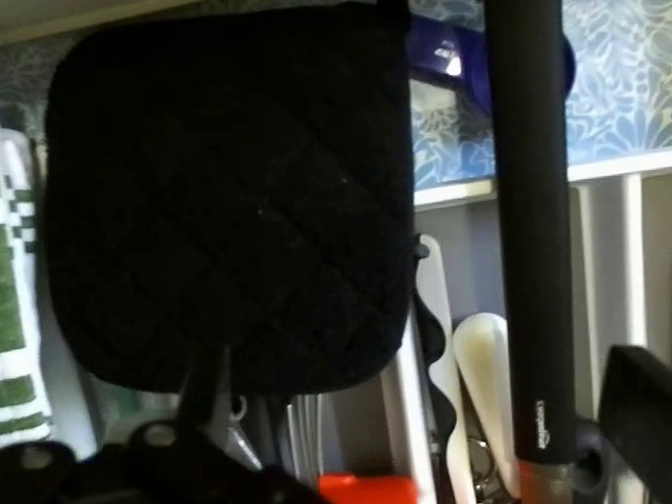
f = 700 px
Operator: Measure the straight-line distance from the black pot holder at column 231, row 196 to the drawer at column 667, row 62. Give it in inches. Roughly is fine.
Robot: 8 in
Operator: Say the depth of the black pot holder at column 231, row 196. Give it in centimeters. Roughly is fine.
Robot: 29 cm
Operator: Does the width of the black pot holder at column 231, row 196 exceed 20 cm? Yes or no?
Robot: no
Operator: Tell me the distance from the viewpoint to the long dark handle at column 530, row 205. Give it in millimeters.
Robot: 285 mm
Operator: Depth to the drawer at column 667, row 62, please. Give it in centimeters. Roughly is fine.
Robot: 32 cm
